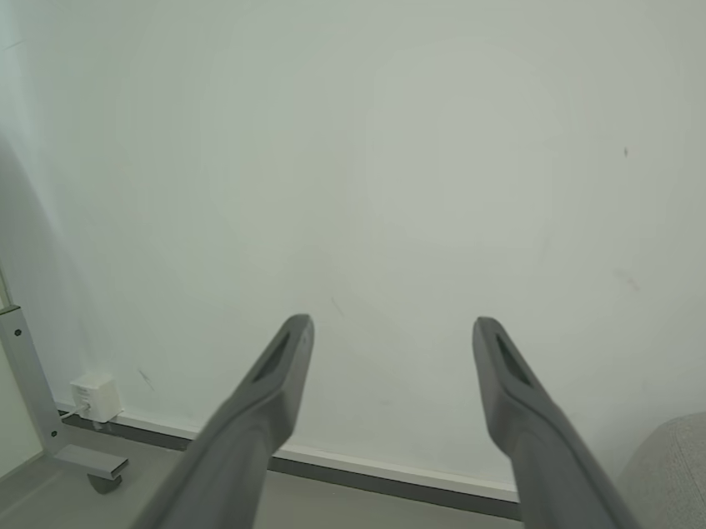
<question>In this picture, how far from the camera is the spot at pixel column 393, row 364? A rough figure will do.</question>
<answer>658 mm</answer>
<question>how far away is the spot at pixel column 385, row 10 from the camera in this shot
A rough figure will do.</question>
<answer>534 mm</answer>
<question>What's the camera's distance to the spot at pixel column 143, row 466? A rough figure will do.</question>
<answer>878 mm</answer>
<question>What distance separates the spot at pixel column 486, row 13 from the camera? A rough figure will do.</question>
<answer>489 mm</answer>
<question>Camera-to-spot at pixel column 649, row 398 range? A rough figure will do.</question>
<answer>511 mm</answer>
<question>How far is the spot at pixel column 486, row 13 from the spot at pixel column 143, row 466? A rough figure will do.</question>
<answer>1029 mm</answer>
